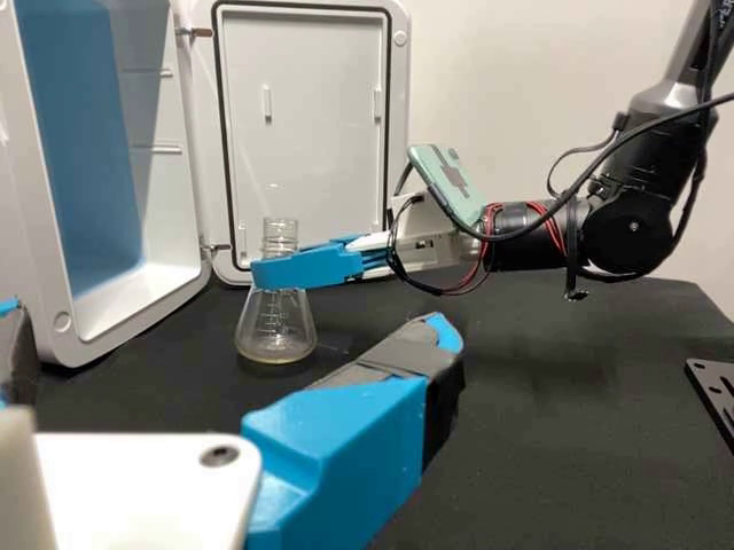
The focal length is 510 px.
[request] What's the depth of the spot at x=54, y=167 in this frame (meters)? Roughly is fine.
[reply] Around 0.55 meters
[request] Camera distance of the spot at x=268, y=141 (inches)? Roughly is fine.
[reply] Around 26 inches
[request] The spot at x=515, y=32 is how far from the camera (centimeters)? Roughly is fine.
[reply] Around 74 centimeters
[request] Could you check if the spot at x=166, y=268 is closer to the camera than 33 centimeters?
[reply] No
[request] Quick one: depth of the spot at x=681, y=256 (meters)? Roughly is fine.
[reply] Around 0.80 meters
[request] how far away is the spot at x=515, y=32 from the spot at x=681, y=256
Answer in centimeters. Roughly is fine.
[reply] Around 42 centimeters
